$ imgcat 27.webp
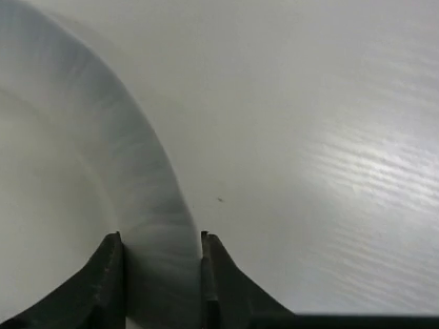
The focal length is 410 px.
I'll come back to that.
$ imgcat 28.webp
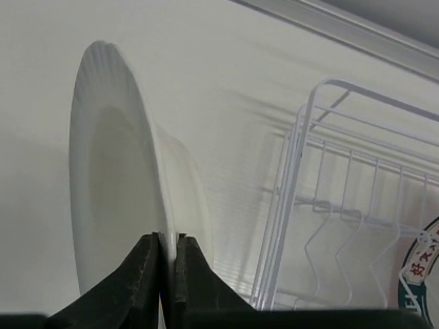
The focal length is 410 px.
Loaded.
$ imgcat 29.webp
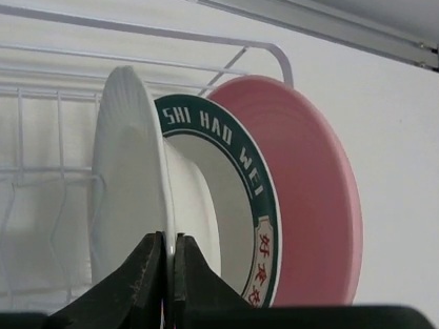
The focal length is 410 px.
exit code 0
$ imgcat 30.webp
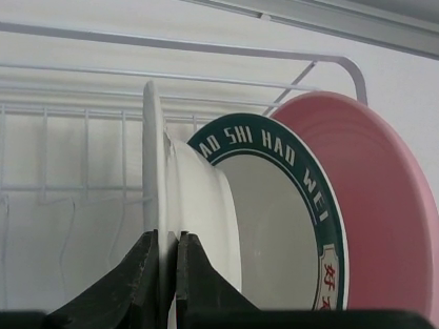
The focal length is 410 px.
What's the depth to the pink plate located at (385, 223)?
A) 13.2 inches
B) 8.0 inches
B)
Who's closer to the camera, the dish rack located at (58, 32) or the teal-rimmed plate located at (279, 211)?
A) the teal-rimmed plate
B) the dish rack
A)
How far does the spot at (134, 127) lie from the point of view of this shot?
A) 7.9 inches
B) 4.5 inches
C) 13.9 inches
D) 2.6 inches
C)
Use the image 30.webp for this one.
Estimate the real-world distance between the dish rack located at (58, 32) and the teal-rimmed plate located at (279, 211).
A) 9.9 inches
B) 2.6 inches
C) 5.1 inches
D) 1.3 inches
A)
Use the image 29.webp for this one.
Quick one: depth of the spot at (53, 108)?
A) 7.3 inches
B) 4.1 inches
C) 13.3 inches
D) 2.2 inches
C)
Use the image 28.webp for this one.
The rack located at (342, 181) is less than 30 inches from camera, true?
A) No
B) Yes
B)
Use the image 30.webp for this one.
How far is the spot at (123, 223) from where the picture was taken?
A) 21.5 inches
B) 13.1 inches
B)
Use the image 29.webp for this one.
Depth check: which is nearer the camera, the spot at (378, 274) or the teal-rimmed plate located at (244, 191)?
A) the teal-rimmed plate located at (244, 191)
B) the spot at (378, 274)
A)
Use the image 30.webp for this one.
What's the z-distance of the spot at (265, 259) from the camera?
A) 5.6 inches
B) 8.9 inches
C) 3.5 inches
B)
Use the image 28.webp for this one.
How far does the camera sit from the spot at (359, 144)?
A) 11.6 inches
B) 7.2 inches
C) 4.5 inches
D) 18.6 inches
D)
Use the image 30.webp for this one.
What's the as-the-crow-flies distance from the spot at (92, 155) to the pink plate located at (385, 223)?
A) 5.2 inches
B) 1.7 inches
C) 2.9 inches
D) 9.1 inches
D)
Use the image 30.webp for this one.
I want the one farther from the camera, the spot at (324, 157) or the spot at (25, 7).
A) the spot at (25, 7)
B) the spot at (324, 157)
A)
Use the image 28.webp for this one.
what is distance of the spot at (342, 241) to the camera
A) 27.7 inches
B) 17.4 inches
B)
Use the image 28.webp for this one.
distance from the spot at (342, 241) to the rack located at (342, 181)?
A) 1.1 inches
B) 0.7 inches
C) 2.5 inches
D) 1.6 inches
C)
